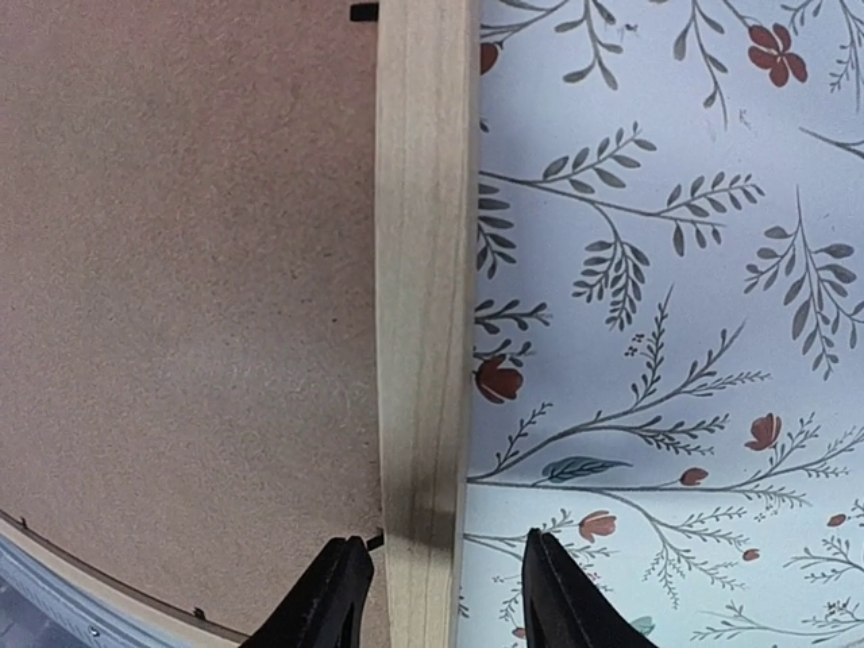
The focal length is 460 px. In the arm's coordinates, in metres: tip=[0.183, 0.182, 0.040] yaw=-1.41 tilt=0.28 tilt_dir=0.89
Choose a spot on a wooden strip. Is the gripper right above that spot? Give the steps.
Wooden strip: at (427, 39)
Going straight down, the gripper lands at: (446, 537)
Offset right in the picture: about -0.001 m
Offset up in the picture: about 0.107 m
Picture right, in the arm's axes = (cos(yaw), sin(yaw)) = (cos(-1.41), sin(-1.41)) = (0.160, -0.987)
Picture up, in the arm's axes = (-sin(yaw), cos(yaw)) = (0.987, 0.160)
Move = offset right * picture right + offset up * picture up = -0.001 * (0.160, -0.987) + 0.107 * (0.987, 0.160) = (0.105, 0.018) m
Goal = tip + move = (0.183, 0.182) + (0.105, 0.018) = (0.288, 0.200) m
Distance to move = sqrt(0.105^2 + 0.018^2) = 0.107 m
Lined up (within 0.02 m)? 0.107 >= 0.02, so no
